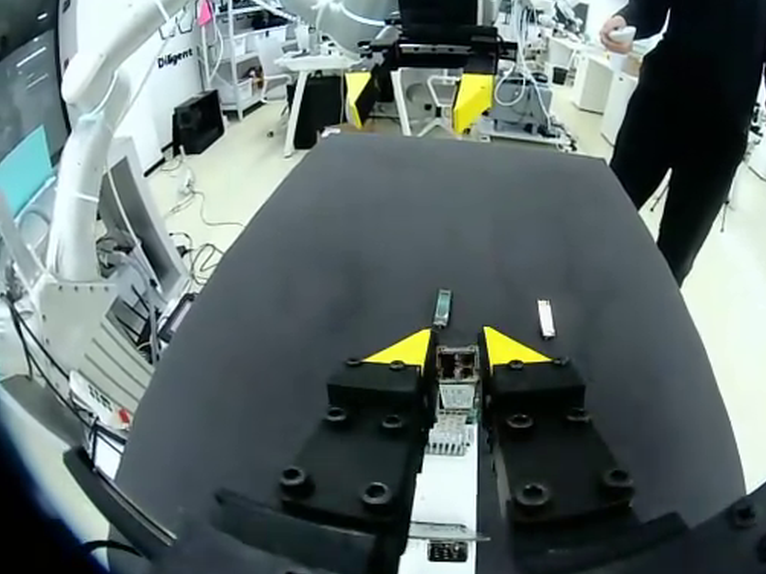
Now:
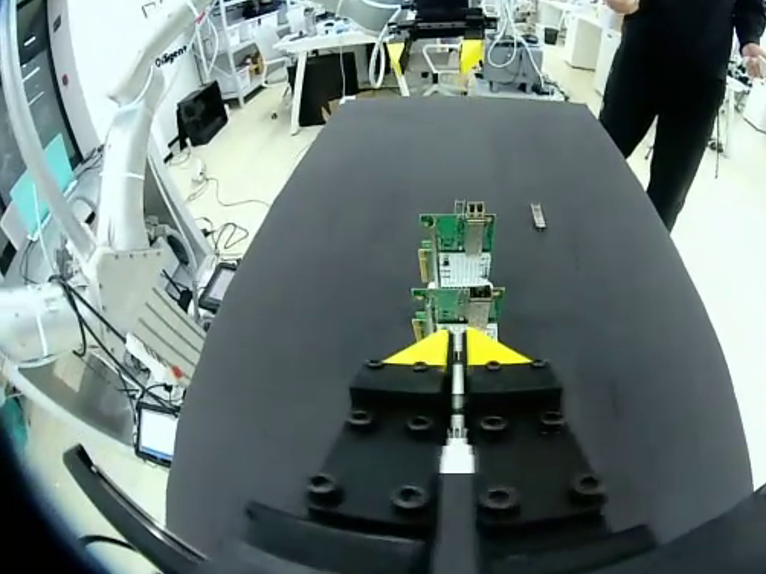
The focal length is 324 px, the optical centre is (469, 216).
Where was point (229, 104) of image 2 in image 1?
[228, 116]
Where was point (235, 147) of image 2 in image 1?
[227, 162]
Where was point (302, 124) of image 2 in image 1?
[297, 146]
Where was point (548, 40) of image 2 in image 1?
[557, 80]
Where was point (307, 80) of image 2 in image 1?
[306, 100]
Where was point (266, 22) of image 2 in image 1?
[274, 35]
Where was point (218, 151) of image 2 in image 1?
[209, 164]
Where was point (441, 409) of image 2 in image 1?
on the gripper
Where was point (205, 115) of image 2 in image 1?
[201, 124]
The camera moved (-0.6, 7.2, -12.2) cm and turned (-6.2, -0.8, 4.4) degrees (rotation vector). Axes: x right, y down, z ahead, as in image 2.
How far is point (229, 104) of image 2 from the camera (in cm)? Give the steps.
Match in image 1: (228, 116)
Lens distortion: too large to triangulate
Estimated depth ≈ 305.2 cm
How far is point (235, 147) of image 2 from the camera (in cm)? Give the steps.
Match in image 1: (227, 162)
Lens distortion: too large to triangulate
Estimated depth ≈ 224.9 cm
